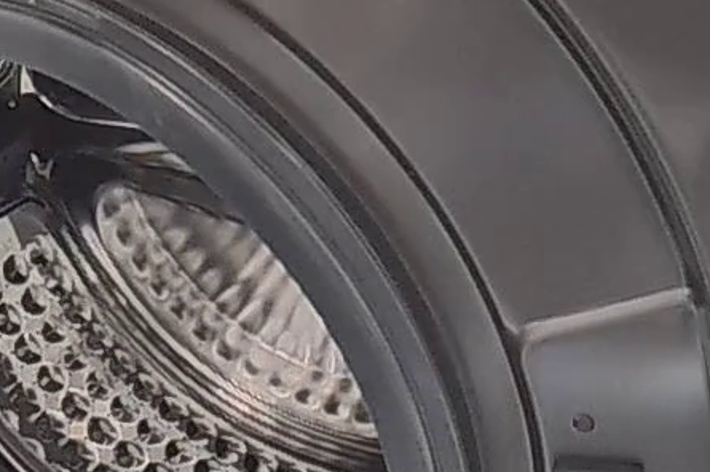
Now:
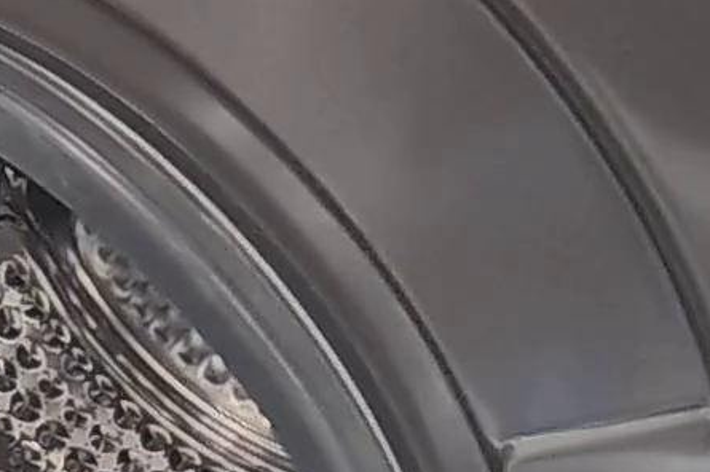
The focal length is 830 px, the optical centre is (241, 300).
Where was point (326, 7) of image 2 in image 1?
out of view
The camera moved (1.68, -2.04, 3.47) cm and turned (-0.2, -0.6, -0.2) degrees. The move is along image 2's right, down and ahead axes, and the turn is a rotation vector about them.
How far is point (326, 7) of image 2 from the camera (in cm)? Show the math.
In image 1: out of view, so can't triangulate
Depth by eye ≈ 12.1 cm
